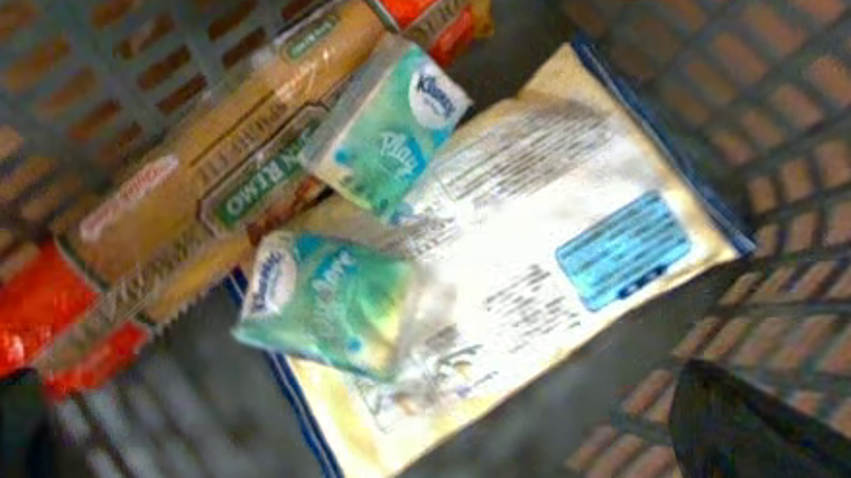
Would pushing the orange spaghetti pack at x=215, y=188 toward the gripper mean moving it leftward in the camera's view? No.
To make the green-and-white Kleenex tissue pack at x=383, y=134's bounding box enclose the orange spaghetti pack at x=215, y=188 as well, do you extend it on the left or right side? Left.
